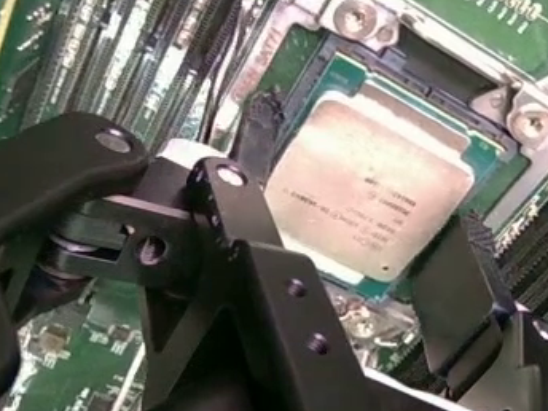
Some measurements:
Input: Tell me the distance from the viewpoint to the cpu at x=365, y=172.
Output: approx. 14.4 cm
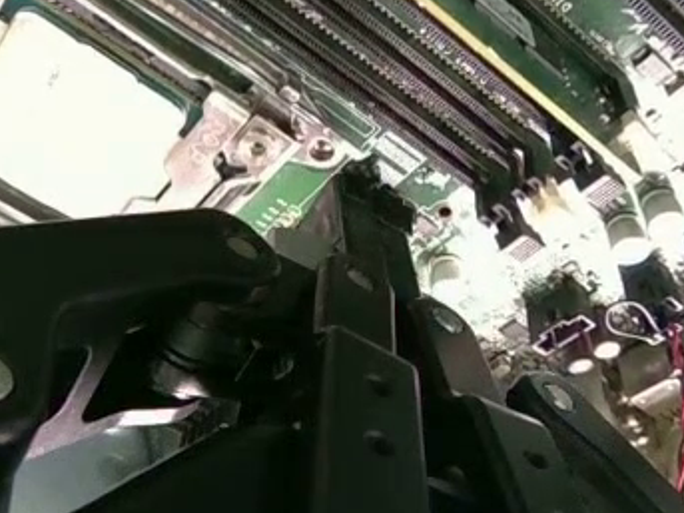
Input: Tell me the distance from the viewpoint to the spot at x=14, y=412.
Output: approx. 6.8 cm
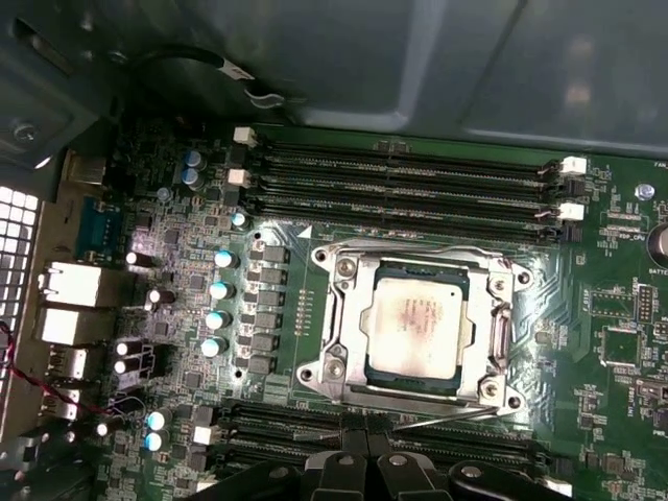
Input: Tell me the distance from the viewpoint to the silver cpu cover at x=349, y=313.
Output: approx. 18.8 cm
